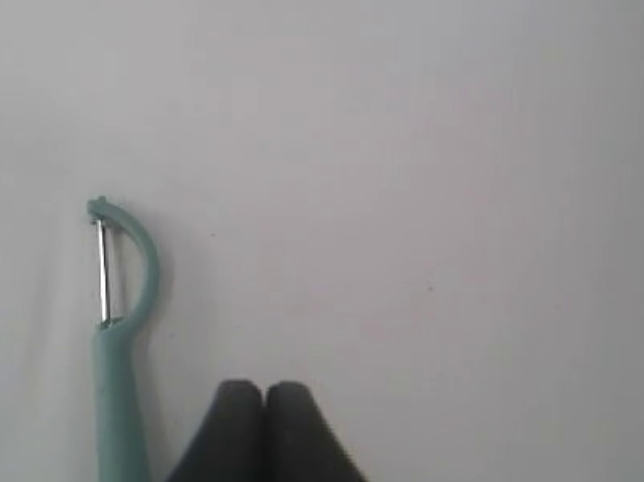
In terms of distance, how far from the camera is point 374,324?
15.58 inches

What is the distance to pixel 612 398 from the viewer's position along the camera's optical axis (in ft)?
1.342

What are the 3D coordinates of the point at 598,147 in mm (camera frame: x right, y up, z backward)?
(149, 51, -445)

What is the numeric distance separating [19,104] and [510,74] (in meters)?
0.265

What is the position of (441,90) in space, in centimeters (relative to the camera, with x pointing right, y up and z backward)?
(6.5, 8.3, -43.7)

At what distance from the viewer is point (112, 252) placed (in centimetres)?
38.1

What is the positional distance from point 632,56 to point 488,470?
0.810ft

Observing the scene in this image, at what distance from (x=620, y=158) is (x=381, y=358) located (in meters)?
0.176

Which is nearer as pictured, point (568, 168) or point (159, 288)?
point (159, 288)

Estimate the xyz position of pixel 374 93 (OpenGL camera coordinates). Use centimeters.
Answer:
(2.8, 8.0, -42.9)

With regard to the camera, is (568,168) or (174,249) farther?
(568,168)

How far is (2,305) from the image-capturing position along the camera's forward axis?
0.364m

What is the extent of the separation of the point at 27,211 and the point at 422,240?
0.655 ft

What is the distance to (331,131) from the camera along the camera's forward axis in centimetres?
41.9

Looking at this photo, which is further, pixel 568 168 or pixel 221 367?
pixel 568 168

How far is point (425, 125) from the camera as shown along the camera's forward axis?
430 millimetres

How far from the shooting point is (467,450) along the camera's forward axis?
0.388 meters

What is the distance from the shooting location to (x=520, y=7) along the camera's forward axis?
0.460 metres

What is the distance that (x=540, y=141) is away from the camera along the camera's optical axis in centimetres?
44.0

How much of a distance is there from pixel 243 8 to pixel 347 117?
0.274ft

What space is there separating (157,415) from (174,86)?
0.169m
